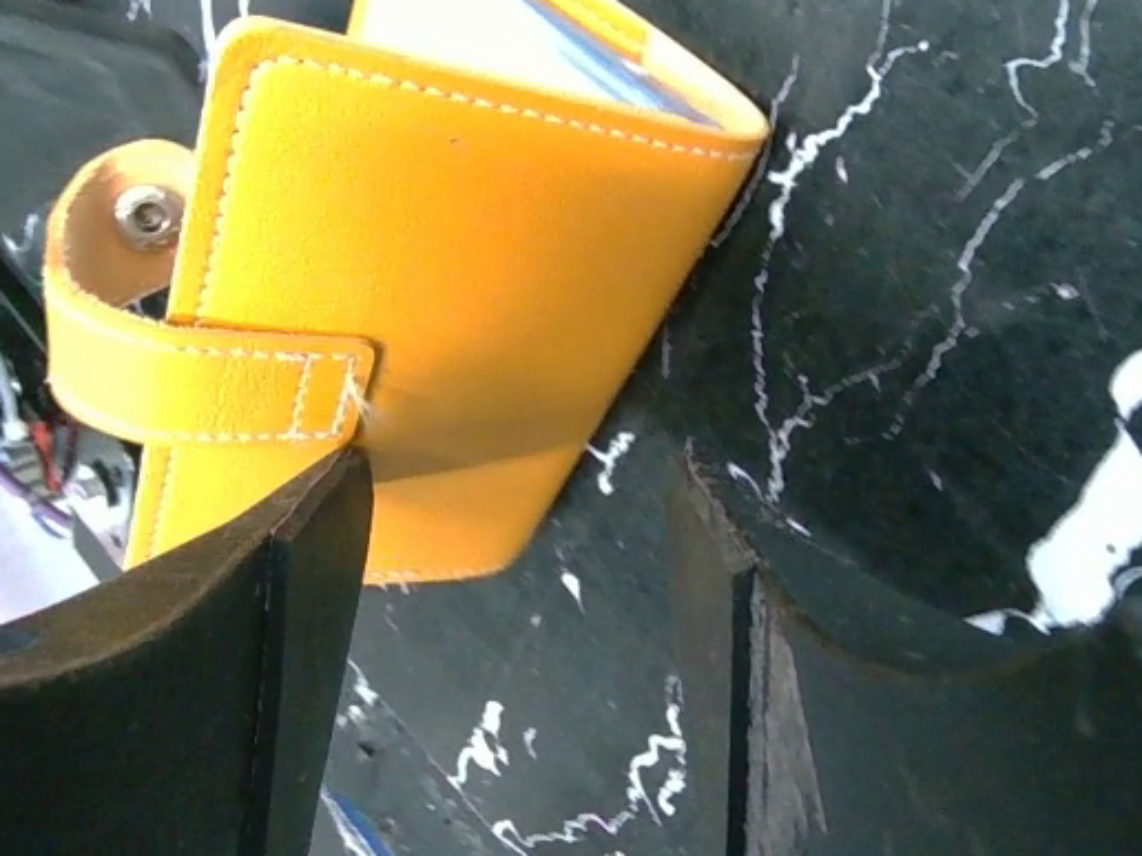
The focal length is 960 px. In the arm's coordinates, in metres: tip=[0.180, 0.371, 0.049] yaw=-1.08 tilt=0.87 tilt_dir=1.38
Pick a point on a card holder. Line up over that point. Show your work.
Card holder: pixel (426, 264)
Spot straight below the gripper: (603, 423)
Error right in the picture ≈ 0.000 m
Error up in the picture ≈ 0.036 m
Picture right, in the arm's axes = (cos(yaw), sin(yaw)) = (cos(-1.08), sin(-1.08)) = (0.471, -0.882)
Picture up, in the arm's axes = (-sin(yaw), cos(yaw)) = (0.882, 0.471)
Move = error right × picture right + error up × picture up = 0.000 × (0.471, -0.882) + 0.036 × (0.882, 0.471) = (0.032, 0.017) m
New position = tip + move = (0.180, 0.371) + (0.032, 0.017) = (0.212, 0.388) m
Length of the move = √(0.032² + 0.017²) = 0.036 m
Lined up to begin with (within 0.02 m)? 0.036 ≥ 0.02, so no
